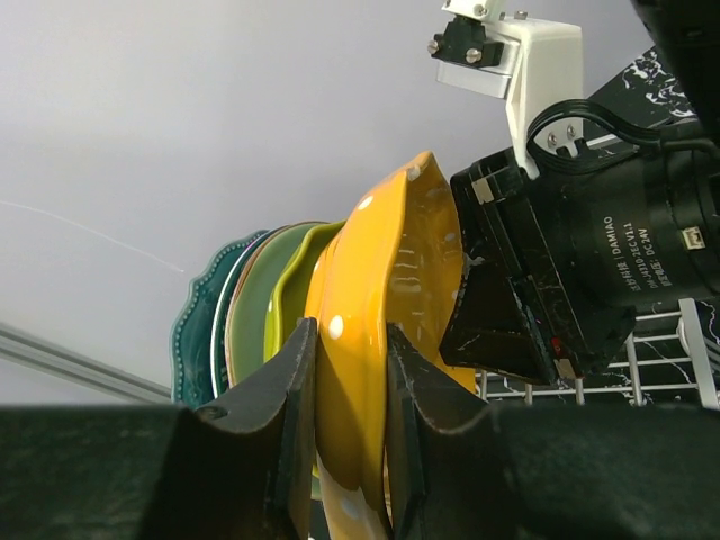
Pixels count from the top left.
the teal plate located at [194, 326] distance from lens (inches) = 11
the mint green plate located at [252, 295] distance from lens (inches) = 10
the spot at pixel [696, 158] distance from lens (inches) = 5
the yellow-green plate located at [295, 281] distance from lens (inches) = 10
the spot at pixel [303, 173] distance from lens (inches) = 24
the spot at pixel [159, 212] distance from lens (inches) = 22
